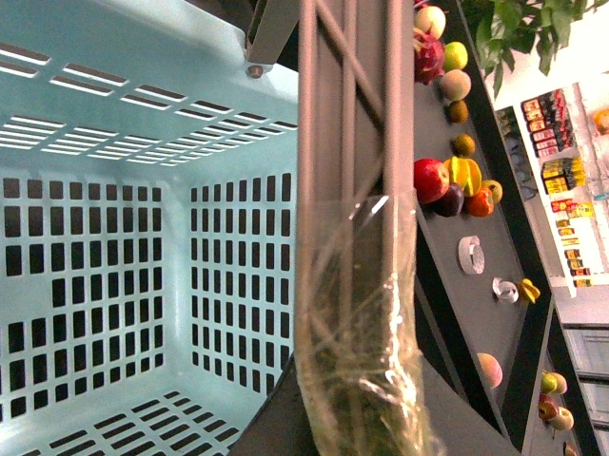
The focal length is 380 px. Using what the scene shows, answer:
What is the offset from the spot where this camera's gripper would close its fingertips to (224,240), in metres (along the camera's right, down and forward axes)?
(-0.082, -0.014, 0.244)

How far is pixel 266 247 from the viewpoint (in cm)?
31.6

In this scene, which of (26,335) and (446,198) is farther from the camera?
(446,198)

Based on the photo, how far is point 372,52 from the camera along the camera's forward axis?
0.233 feet

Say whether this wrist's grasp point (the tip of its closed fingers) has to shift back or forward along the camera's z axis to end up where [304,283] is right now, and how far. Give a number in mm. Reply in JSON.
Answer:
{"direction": "back", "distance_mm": 26}

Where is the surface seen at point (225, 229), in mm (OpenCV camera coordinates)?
(-71, -3, 343)

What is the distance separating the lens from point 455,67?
1076mm

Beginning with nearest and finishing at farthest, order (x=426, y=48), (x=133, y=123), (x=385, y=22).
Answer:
(x=385, y=22) → (x=133, y=123) → (x=426, y=48)

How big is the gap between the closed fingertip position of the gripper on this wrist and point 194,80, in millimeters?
133

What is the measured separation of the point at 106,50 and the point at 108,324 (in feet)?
0.816

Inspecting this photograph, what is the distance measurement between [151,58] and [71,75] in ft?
0.123

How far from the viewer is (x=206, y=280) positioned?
0.362 meters

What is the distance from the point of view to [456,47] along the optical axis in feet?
3.493

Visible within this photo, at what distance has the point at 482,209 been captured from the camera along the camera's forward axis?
3.432ft

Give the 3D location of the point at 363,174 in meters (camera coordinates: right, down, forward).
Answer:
(0.011, -0.011, 0.072)

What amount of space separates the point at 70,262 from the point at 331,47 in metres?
0.305

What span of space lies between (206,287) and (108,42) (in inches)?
9.96

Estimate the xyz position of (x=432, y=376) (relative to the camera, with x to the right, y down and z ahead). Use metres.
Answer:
(0.033, 0.037, 0.097)

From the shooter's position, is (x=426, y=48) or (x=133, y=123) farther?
(x=426, y=48)

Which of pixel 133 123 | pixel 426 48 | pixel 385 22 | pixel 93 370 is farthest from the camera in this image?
pixel 426 48

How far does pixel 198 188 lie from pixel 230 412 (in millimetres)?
314

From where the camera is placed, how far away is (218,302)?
35.6cm

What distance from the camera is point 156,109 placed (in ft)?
0.674

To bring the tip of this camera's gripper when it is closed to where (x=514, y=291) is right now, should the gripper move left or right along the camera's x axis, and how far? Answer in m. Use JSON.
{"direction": "right", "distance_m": 0.628}

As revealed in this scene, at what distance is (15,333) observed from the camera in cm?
27.7

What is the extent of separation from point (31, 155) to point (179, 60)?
175 mm

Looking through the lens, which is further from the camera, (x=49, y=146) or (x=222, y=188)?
(x=222, y=188)
